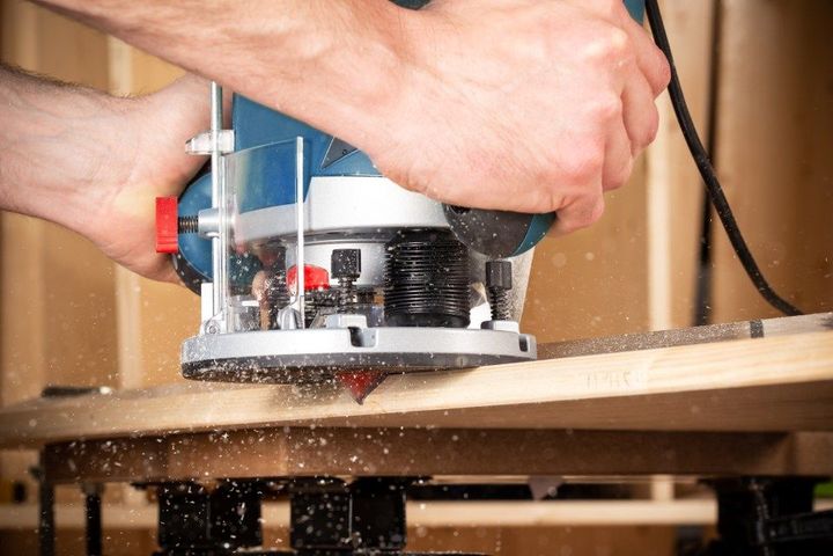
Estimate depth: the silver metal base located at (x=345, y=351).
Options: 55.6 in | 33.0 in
33.0 in
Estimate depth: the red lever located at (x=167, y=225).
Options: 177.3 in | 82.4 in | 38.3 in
38.3 in
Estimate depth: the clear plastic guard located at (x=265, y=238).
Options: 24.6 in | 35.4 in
35.4 in
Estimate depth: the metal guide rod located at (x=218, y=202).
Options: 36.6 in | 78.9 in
36.6 in
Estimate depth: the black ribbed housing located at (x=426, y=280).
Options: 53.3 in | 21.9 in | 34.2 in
34.2 in
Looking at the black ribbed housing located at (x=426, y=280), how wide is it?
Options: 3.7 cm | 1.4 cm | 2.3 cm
3.7 cm
